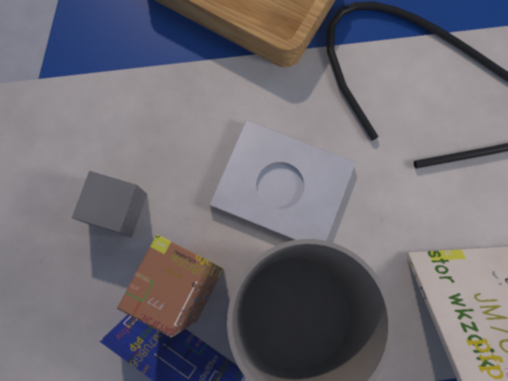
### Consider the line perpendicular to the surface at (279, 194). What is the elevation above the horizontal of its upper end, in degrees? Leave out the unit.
90

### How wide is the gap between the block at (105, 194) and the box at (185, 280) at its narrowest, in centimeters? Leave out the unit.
3.8

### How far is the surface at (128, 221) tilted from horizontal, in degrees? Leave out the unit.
90

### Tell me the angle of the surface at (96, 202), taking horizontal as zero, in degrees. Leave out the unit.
0

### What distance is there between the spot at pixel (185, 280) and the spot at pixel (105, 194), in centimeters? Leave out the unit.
11.1

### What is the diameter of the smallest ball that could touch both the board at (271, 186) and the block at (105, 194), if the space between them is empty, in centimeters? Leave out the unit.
4.6

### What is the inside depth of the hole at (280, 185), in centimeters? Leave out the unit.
0.4

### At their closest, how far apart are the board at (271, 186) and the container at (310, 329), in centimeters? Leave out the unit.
0.6

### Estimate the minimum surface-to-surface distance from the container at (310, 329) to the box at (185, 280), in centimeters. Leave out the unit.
1.6

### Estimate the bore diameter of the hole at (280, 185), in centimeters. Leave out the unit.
3.4

